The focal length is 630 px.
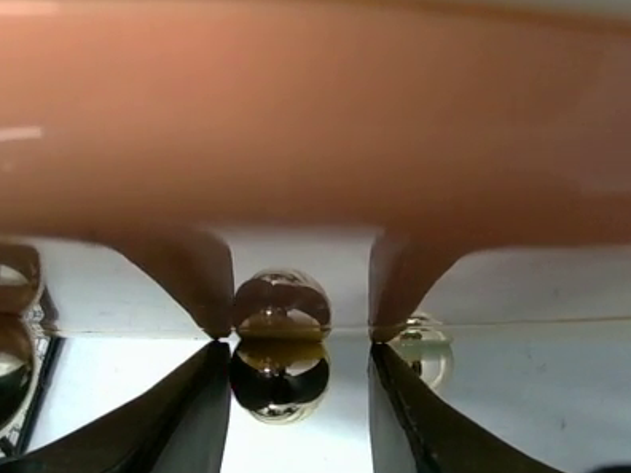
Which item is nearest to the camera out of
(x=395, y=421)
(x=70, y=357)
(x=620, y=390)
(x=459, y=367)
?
(x=395, y=421)

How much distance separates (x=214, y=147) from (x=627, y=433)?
211mm

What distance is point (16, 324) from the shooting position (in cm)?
8.4

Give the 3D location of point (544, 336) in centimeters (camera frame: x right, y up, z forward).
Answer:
(8.8, -3.9, 23.6)

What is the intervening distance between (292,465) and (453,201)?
0.825 ft

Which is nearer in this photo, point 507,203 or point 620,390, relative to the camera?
point 507,203

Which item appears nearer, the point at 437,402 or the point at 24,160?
the point at 24,160

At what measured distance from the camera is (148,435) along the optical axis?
0.088 meters

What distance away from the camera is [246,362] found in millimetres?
136

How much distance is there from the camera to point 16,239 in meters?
0.073

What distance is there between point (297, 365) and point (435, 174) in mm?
78

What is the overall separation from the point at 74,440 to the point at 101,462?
12 mm

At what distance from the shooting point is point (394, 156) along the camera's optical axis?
0.064m

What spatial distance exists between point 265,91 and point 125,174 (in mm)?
18

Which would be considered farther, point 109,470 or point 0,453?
point 0,453

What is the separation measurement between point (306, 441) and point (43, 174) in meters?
0.251

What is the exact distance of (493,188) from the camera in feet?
0.226

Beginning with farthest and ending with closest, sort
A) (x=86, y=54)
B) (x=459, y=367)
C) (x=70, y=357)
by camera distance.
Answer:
(x=70, y=357) > (x=459, y=367) > (x=86, y=54)

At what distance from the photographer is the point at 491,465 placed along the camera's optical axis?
7.7cm

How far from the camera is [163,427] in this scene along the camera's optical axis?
0.299ft

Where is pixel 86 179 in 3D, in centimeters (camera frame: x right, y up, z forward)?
(-2.3, 0.6, 6.4)

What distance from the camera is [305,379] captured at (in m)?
0.134

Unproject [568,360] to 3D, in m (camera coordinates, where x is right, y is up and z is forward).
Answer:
(0.095, -0.047, 0.231)
